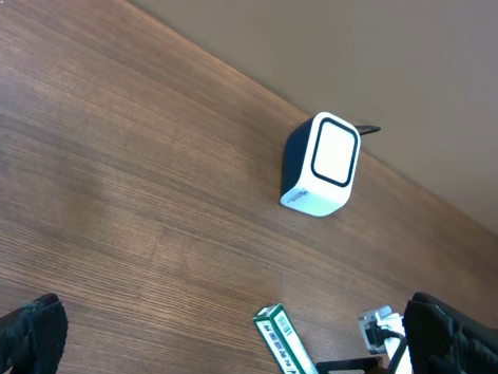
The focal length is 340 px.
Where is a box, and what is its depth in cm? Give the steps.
Location: (272, 321)
Opposite edges: (271, 352), (298, 337)
Size in the image = sqrt((298 - 271)^2 + (352 - 337)^2) = 31 px
True size: about 3.5 cm
Depth = focal length * true size / size in the image = 340 * 3.5 / 31 = 38.4 cm
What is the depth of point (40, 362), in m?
0.084
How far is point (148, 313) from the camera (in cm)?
34.5
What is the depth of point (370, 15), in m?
0.428
